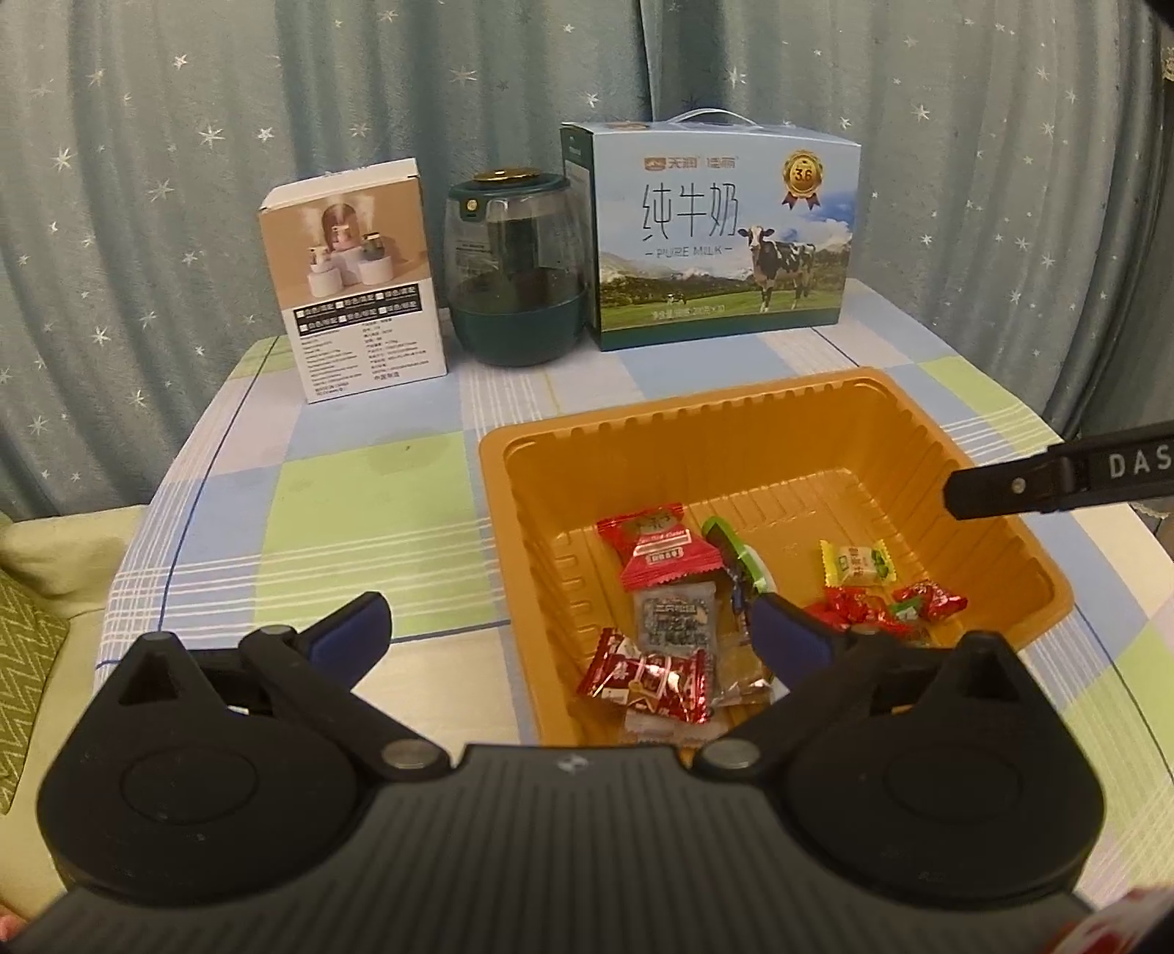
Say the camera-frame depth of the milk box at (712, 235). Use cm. 45.4
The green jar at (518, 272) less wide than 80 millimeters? no
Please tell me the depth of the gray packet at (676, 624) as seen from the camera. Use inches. 9.9
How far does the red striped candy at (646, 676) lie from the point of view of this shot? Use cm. 21.5
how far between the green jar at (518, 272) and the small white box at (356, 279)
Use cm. 13.5
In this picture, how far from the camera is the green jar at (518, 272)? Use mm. 433
